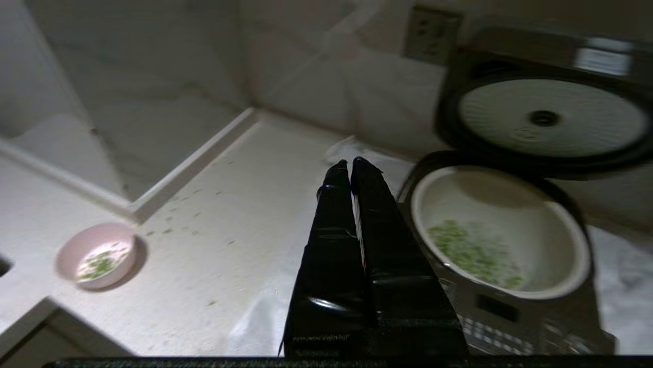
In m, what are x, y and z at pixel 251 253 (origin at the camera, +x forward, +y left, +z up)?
(0.616, 0.138, -0.128)

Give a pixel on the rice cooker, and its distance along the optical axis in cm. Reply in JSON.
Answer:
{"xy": [531, 316], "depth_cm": 33.3}

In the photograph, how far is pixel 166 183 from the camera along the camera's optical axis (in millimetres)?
688

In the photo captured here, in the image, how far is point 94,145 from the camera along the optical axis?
0.55 meters

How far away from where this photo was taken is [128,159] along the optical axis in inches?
23.49

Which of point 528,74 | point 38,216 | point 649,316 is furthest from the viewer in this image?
point 38,216

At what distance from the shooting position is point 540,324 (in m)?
0.33

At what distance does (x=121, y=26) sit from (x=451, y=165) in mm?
568

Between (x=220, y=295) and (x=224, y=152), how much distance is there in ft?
1.25

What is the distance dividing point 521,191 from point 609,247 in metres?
0.28

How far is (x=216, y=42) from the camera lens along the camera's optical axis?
0.71m

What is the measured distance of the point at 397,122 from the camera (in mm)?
746

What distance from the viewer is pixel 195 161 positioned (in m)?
0.74

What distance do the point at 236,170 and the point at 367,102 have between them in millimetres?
341

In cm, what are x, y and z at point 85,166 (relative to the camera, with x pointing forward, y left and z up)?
(62.0, 45.2, 3.6)

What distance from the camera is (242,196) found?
0.72m

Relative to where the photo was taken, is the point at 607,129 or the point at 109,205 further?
the point at 109,205

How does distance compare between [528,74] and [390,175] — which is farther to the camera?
[390,175]
